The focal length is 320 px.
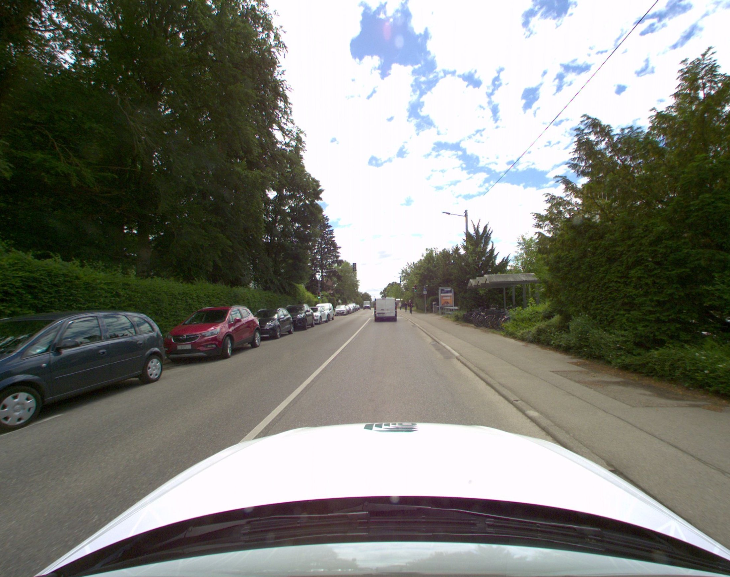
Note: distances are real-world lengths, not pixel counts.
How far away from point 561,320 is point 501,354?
98.4 inches

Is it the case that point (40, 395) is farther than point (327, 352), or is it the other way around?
point (327, 352)

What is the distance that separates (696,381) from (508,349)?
15.1 ft

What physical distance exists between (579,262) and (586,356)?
229 cm

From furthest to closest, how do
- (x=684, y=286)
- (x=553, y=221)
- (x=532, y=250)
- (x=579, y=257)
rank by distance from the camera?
(x=532, y=250) → (x=553, y=221) → (x=579, y=257) → (x=684, y=286)

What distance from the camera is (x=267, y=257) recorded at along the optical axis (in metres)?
25.6

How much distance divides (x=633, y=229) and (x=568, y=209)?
6.60 feet

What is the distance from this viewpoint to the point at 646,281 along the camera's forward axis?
620cm

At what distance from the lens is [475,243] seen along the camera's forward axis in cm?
2264

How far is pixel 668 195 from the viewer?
535 cm

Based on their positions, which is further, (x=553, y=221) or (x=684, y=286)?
(x=553, y=221)

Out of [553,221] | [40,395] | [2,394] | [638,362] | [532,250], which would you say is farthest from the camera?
[532,250]

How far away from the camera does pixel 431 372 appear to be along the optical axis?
268 inches

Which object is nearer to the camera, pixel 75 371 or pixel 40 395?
pixel 40 395

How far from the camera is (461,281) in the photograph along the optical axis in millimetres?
24116

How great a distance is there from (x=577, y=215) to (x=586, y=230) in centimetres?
72

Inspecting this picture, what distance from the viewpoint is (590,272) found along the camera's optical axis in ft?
23.0

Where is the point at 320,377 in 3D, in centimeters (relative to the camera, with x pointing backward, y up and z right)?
(-666, -183, -90)

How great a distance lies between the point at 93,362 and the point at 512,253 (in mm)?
20573

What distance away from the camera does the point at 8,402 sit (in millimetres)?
4548

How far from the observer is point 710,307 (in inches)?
209

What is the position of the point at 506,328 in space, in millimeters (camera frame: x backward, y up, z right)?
(-13082, -1655, 5983)

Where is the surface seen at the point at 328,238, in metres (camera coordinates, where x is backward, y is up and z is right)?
(-80.62, 12.15, -8.53)
